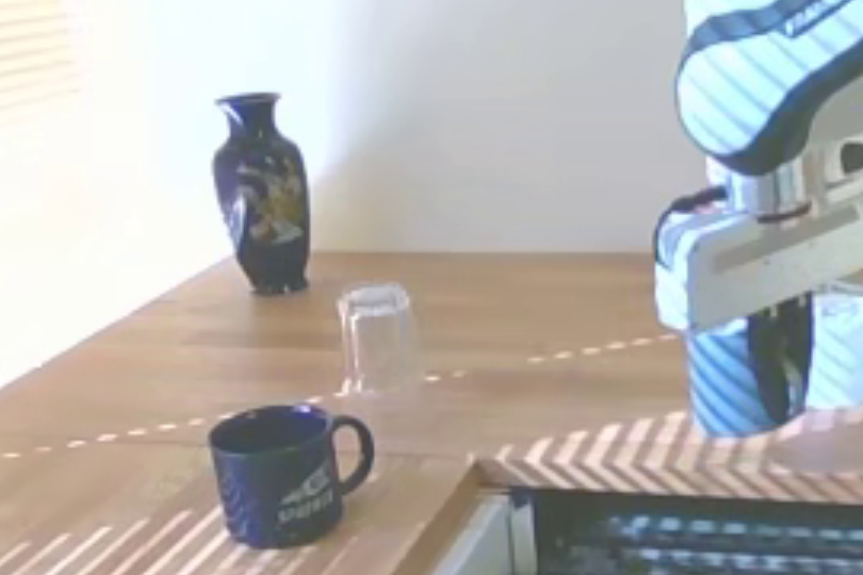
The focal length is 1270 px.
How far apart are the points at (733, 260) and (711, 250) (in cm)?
2.2
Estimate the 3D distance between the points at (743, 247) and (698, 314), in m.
0.060
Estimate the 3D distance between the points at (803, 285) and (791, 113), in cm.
23.8
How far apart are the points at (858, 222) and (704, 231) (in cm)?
14.4
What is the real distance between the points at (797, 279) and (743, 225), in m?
0.070
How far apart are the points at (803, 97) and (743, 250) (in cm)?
20.4
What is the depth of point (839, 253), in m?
0.956
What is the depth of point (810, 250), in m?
0.941
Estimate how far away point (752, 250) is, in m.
0.916
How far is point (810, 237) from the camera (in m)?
0.938
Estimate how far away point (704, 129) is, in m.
0.764
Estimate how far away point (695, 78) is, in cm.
75.6
